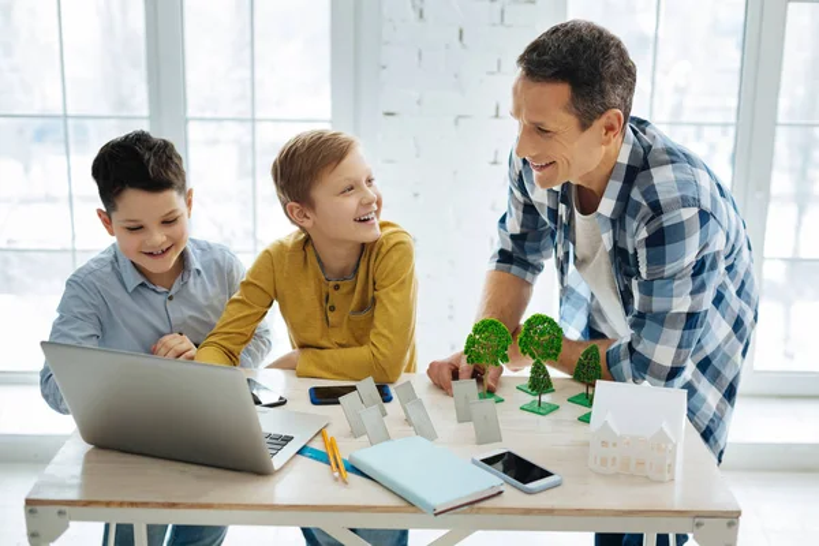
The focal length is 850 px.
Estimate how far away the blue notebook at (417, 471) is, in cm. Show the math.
Edge pixels: (349, 455), (503, 489)
Actual size across the line of sight ≈ 26.4 cm
Size in pixels = √((503 - 349)² + (489 - 455)²) = 158 px
Depth = focal length × actual size / size in pixels = 850 × 26.4 / 158 = 142.0 cm
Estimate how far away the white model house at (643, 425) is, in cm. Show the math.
Edge pixels: (637, 384), (637, 475)
Actual size across the line of sight ≈ 15.7 cm
Size in pixels = 475 - 384 = 91 px
Depth = focal length × actual size / size in pixels = 850 × 15.7 / 91 = 146.6 cm
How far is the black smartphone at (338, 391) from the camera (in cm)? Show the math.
Edge pixels: (309, 395), (392, 393)
Actual size across the line of sight ≈ 17.5 cm
Size in pixels = √((392 - 309)² + (395 - 393)²) = 83 px
Depth = focal length × actual size / size in pixels = 850 × 17.5 / 83 = 179.2 cm
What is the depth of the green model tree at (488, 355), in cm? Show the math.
Edge pixels: (493, 318), (481, 398)
Actual size across the line of sight ≈ 16.3 cm
Size in pixels = √((493 - 481)² + (398 - 318)²) = 81 px
Depth = focal length × actual size / size in pixels = 850 × 16.3 / 81 = 171.0 cm
